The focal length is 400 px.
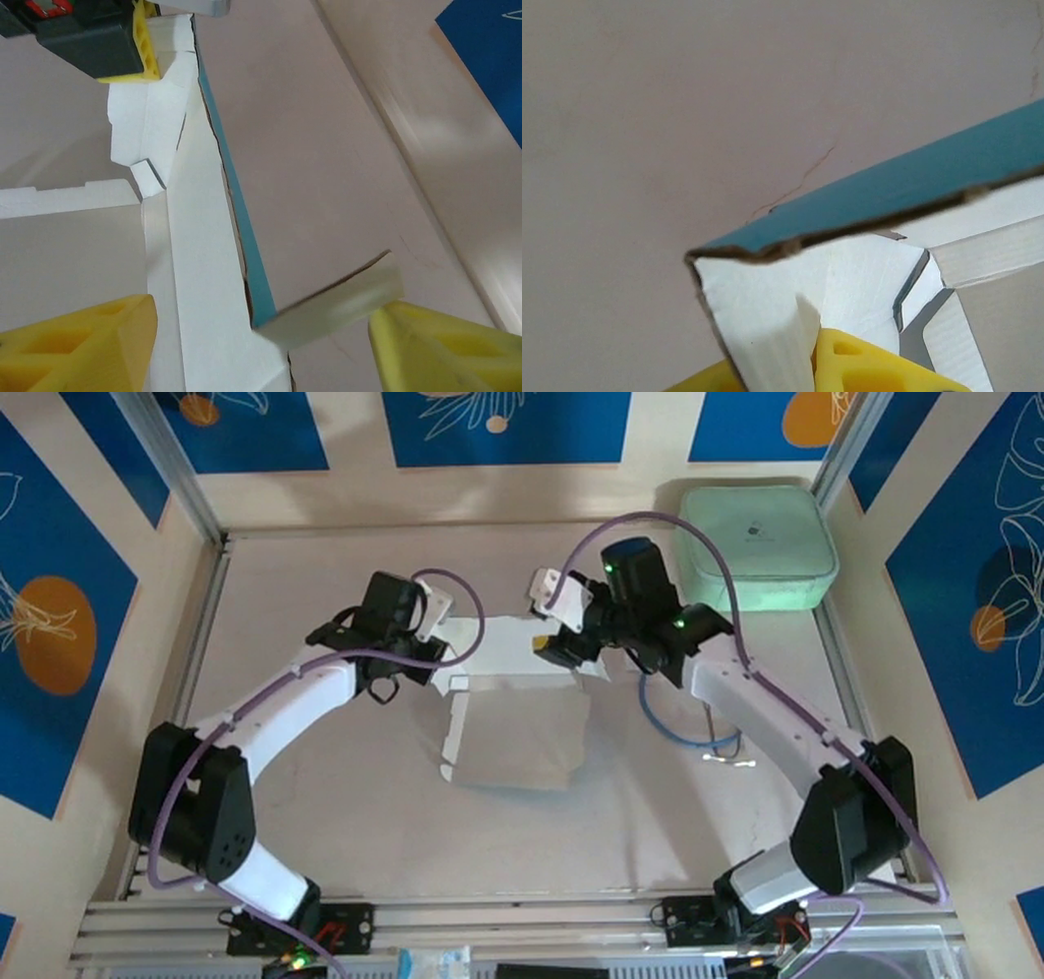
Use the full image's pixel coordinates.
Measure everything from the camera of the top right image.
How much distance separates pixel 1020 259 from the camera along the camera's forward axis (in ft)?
0.658

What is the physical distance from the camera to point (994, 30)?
23.3cm

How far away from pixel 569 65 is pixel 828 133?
0.602 ft

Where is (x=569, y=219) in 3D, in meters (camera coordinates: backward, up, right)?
(-0.253, -0.015, -0.132)

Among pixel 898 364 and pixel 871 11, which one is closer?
pixel 898 364

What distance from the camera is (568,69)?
10.93 inches

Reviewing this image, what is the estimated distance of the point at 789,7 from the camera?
0.851 feet

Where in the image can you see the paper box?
[939,178]

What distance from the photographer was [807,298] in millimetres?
82

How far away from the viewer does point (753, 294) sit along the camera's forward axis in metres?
0.060

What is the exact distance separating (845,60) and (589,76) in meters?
0.169

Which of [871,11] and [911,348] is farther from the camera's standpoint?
[871,11]

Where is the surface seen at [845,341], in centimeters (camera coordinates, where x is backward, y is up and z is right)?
(-8.2, -3.0, 1.3)

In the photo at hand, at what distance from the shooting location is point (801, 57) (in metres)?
0.250

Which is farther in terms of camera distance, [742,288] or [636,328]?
[636,328]

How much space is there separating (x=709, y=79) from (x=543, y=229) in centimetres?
13.9

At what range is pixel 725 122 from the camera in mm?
249

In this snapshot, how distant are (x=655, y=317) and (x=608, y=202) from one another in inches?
3.01
